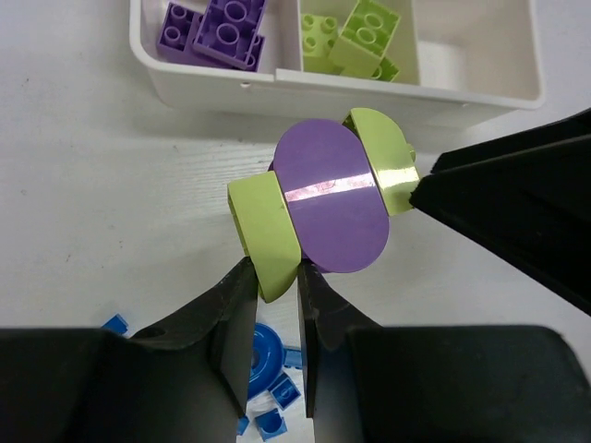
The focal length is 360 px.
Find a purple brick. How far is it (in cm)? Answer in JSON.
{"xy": [226, 37], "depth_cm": 21.4}
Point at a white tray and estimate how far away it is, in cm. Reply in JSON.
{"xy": [466, 55], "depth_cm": 30.9}
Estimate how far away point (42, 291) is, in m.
0.202
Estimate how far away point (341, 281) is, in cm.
25.7
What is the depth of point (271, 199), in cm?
13.5
